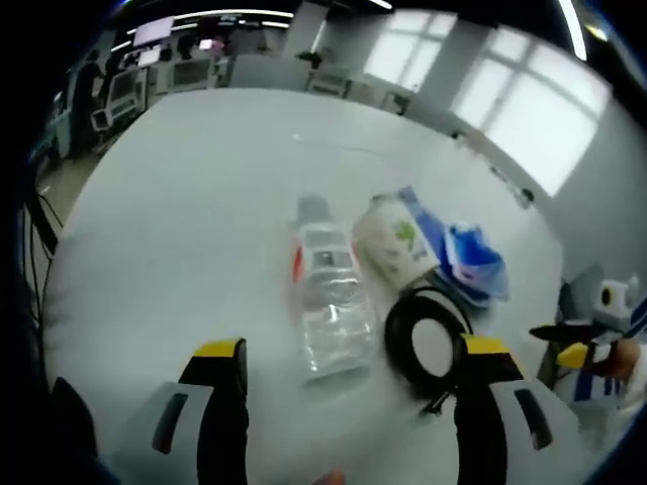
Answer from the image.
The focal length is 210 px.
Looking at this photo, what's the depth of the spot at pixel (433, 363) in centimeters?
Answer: about 18.2 centimetres
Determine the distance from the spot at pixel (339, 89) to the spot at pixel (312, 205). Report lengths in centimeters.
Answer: about 322.6 centimetres
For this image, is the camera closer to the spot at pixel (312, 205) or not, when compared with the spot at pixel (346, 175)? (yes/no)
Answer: yes
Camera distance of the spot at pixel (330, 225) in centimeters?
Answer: about 17.8 centimetres
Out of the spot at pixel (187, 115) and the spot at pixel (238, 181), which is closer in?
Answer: the spot at pixel (238, 181)
